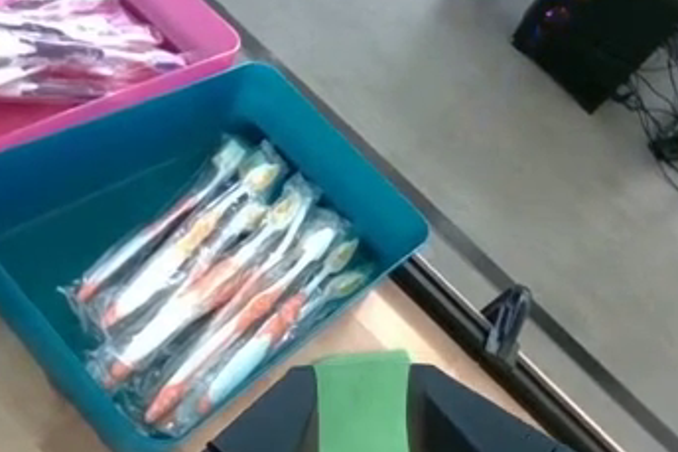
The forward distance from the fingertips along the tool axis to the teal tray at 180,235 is thirty centimetres.
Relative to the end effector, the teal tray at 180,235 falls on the left.
